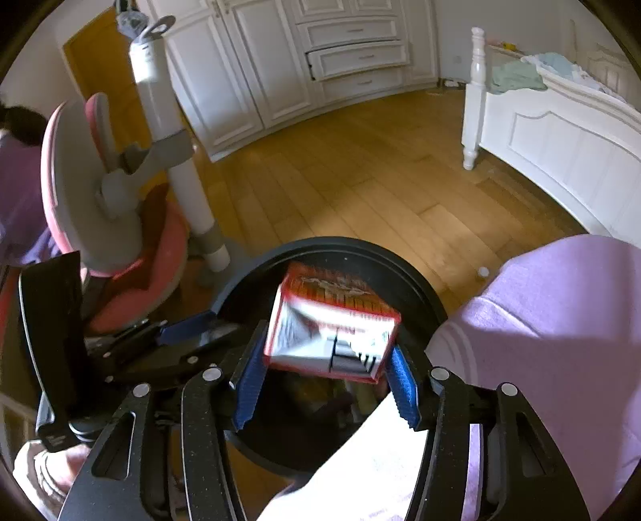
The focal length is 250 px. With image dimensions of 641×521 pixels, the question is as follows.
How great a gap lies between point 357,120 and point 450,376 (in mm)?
1746

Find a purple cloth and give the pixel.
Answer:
[561, 320]

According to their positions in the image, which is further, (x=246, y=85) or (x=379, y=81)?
(x=379, y=81)

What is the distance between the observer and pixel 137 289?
0.42m

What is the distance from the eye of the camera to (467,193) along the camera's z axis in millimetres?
903

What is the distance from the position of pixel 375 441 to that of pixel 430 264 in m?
0.74

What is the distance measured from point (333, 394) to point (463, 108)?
208.4 cm

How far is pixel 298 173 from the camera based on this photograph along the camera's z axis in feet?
3.92

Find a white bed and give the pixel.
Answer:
(561, 133)

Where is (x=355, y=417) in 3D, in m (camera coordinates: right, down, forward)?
(0.058, 0.264, 0.381)

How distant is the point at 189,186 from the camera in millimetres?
514

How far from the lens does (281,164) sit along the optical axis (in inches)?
50.75

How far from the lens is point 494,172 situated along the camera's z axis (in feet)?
3.11

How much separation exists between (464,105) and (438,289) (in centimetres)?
174.8

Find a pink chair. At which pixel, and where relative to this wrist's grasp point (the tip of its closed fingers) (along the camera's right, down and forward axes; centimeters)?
(120, 240), offset (-41.4, -9.3, 25.3)

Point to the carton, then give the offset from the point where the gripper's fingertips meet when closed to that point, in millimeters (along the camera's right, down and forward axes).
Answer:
(333,325), offset (3, -15, -38)

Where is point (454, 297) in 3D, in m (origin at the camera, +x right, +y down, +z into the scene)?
(0.403, 0.091, 0.677)

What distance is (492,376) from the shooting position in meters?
0.10

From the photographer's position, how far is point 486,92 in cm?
63.3

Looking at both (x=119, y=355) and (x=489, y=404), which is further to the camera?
(x=119, y=355)

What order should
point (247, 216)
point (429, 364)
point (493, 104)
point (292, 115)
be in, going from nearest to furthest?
point (429, 364) < point (493, 104) < point (247, 216) < point (292, 115)
